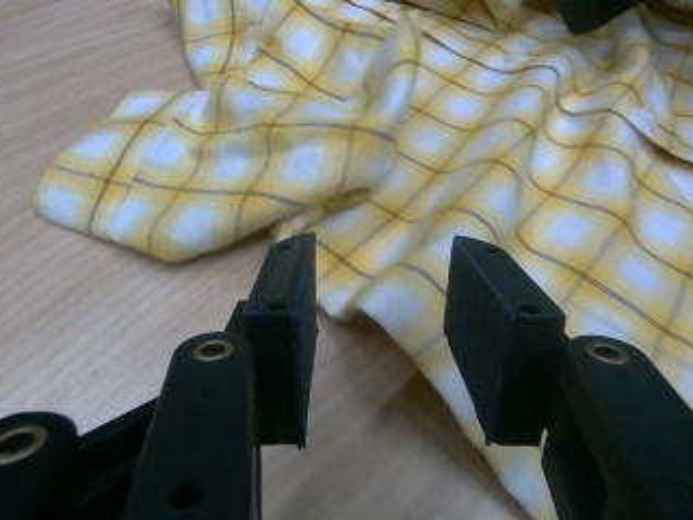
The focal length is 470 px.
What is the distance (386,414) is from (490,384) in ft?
0.211

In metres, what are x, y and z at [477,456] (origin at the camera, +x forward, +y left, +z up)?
(0.132, -0.037, -0.055)

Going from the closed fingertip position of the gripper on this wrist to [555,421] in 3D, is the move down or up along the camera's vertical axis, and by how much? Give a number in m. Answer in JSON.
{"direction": "down", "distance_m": 0.017}

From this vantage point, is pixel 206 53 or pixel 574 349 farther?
pixel 206 53

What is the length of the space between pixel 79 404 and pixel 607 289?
176mm

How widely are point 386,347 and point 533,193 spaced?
9.4 cm

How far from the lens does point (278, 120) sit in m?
0.179

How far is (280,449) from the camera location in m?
0.132

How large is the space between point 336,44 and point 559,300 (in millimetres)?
170

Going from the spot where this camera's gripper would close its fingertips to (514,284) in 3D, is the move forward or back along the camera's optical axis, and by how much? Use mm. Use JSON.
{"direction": "back", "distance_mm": 31}

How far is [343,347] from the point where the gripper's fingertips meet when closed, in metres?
0.043

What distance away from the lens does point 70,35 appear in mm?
244

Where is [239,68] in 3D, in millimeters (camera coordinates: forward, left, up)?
(228, 52, 93)

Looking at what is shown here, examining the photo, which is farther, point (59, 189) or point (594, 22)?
point (594, 22)

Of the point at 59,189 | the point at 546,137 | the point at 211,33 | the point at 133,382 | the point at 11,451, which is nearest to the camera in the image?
the point at 11,451

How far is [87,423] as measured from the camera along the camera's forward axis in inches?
5.17

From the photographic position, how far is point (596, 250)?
6.97 inches

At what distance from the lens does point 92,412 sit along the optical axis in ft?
0.437

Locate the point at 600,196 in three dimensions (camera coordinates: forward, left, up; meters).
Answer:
(0.193, -0.104, 0.026)

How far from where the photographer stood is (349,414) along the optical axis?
13.8 cm

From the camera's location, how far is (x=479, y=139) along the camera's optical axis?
201mm

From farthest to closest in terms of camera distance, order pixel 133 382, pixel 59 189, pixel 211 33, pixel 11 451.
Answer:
pixel 211 33, pixel 59 189, pixel 133 382, pixel 11 451

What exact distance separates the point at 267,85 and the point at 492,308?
18.0 cm

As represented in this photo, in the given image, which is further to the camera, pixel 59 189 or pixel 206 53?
pixel 206 53

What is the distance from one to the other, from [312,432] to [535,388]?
7.7cm

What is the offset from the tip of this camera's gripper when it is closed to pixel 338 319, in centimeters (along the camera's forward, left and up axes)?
(4.2, 1.1, -1.2)

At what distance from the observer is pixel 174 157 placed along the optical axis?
182 mm
